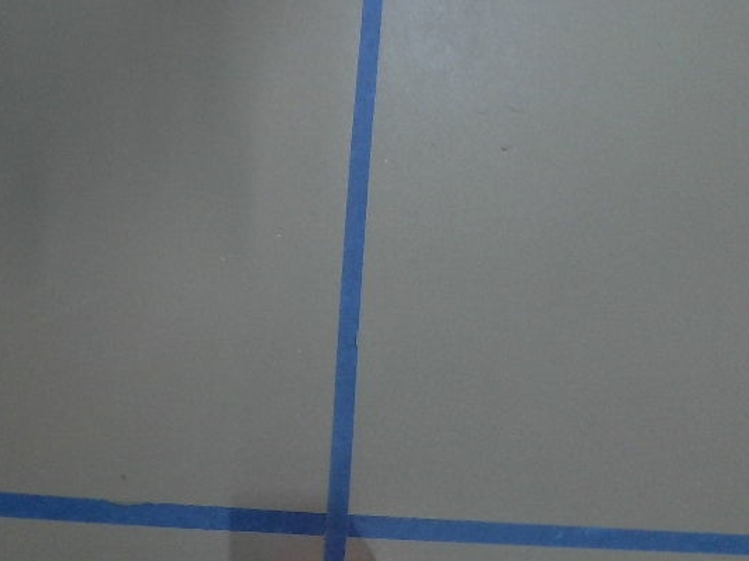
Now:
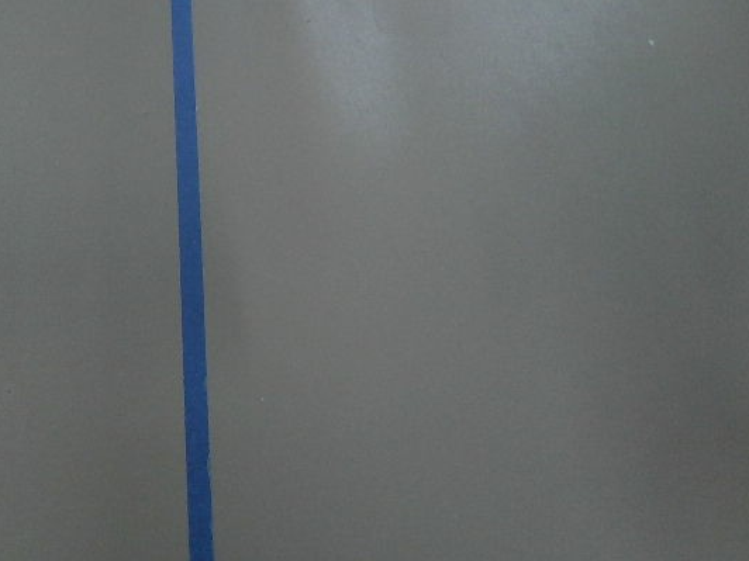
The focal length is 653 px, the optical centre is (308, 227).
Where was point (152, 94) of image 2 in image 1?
out of view
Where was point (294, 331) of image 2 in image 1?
out of view
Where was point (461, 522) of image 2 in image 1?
out of view
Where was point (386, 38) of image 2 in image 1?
out of view
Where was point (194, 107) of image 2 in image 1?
out of view
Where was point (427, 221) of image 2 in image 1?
out of view
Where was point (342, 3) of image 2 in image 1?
out of view
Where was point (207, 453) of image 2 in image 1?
out of view
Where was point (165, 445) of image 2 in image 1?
out of view
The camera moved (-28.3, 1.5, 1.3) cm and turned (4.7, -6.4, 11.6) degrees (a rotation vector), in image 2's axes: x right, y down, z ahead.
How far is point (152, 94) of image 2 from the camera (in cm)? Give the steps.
Same point in image 1: out of view, so can't triangulate
Estimated depth ≈ 31.1 cm
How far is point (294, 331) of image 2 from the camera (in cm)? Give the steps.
Same point in image 1: out of view, so can't triangulate
Estimated depth ≈ 28.7 cm
